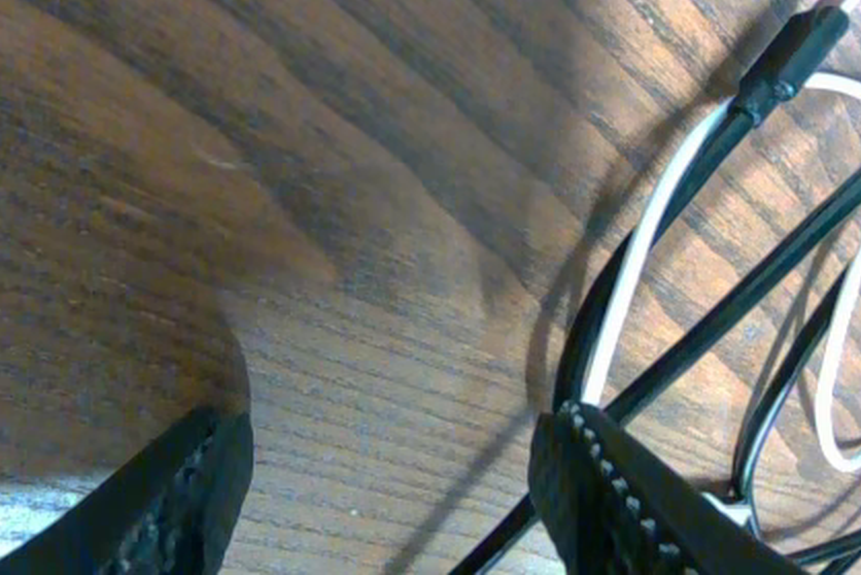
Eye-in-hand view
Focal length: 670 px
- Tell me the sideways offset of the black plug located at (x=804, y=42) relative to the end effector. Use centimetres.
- Right 7.5 centimetres.
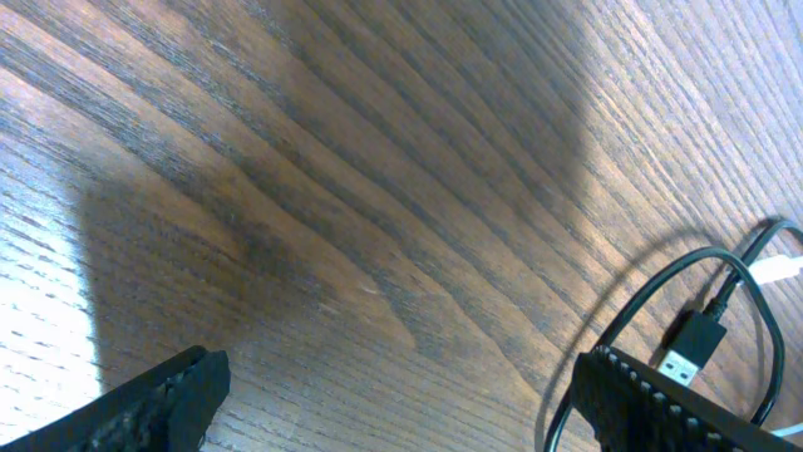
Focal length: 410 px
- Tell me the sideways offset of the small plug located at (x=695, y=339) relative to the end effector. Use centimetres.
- Right 12.7 centimetres.
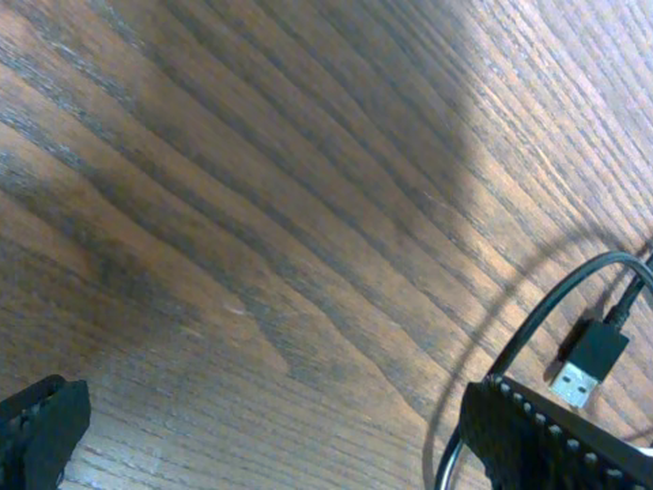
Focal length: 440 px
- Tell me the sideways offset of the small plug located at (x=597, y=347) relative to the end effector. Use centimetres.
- Right 12.7 centimetres.
